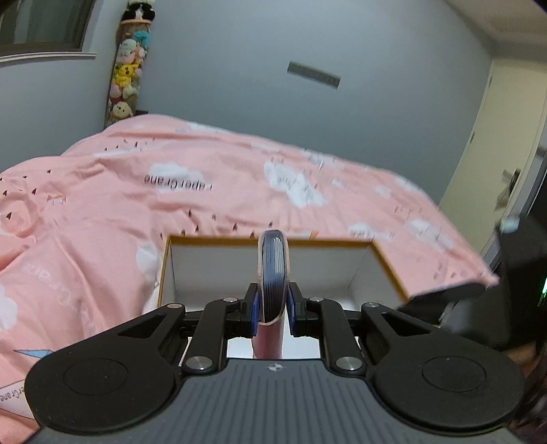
camera depth of the surface at (181, 135)	91.0 centimetres.
range offset the surface at (452, 168) behind the surface at (182, 130)	113.2 centimetres.
the surface at (395, 261) distance from lens	49.5 centimetres.
the surface at (309, 192) camera range	81.3 centimetres.
